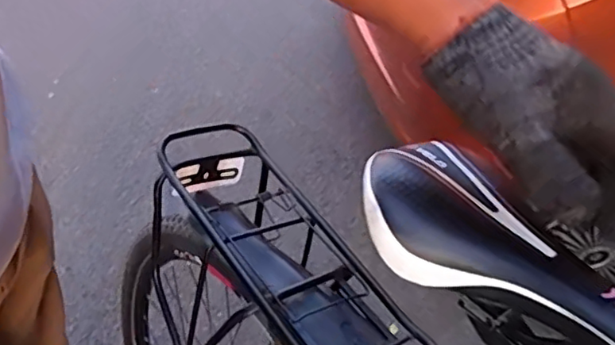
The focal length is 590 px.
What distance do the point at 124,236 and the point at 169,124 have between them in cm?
44.6

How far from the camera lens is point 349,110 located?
1912 millimetres

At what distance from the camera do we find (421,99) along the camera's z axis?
1115mm

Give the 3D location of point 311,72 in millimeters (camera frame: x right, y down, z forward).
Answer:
(11, -334, 2009)

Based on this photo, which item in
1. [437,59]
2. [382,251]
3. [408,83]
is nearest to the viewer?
[437,59]

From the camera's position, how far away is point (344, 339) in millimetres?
563

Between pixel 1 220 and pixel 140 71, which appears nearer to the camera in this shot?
pixel 1 220

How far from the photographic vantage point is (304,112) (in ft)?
6.13

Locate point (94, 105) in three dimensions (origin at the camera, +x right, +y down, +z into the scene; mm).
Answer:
(-642, -201, 1749)

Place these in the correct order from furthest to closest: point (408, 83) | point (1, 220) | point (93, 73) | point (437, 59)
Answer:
point (93, 73), point (408, 83), point (1, 220), point (437, 59)

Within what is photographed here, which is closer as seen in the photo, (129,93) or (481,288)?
(481,288)

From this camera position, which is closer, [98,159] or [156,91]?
[98,159]

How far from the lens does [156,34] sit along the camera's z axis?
2028 millimetres

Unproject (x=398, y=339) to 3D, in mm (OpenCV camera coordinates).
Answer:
(89, 165, 584)

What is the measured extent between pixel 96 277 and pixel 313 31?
45.51 inches

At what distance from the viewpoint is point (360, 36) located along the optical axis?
1.37 m

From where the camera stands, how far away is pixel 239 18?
7.016ft

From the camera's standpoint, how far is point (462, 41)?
34.6 centimetres

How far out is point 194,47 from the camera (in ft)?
6.70

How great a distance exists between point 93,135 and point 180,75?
0.40m

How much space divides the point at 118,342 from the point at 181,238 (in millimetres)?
611

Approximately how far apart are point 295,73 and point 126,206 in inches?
30.45

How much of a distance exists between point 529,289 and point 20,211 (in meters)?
0.41
